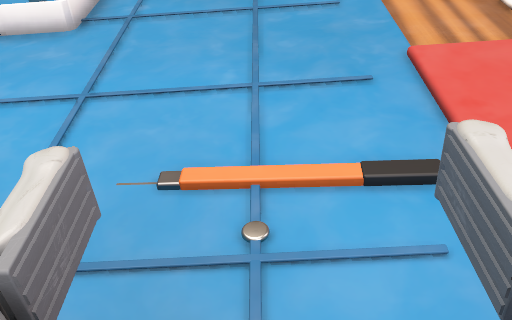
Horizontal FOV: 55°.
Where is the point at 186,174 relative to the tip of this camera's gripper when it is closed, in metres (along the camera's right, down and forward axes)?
(-0.047, 0.007, 0.179)

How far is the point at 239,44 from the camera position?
0.501 metres

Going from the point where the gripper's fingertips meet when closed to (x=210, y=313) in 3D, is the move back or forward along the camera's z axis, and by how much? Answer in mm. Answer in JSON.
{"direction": "forward", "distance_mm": 98}

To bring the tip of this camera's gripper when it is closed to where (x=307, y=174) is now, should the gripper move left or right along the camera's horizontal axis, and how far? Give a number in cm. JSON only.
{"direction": "right", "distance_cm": 3.0}

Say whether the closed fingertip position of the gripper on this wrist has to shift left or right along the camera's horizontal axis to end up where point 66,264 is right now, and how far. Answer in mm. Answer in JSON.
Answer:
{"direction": "left", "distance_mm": 48}

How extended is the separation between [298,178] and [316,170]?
0.044ft

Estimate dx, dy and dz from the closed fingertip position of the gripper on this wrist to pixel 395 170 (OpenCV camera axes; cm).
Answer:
(8.4, 0.4, 16.5)

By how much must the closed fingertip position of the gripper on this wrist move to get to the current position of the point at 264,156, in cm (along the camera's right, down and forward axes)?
(0.4, -0.5, 20.1)

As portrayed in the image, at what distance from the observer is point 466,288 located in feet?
0.775

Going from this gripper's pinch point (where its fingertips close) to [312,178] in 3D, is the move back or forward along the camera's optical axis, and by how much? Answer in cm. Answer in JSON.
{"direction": "forward", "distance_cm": 16.7}

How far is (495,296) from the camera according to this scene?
0.346 feet

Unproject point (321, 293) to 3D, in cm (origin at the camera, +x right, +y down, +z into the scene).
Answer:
(3.2, 6.5, 24.0)

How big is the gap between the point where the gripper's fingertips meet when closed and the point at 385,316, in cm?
12.8

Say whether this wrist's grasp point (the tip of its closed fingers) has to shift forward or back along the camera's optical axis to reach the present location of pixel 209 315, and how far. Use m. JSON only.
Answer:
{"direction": "forward", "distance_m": 0.098}

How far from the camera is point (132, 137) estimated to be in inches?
14.54

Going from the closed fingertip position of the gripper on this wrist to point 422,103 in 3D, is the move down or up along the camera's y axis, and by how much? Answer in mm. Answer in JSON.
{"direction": "up", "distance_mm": 46}

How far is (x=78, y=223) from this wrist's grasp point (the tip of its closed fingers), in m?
0.051

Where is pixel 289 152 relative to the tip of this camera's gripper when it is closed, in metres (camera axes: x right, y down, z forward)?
(0.021, -0.008, 0.203)

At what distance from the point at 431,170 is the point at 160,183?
0.553 ft
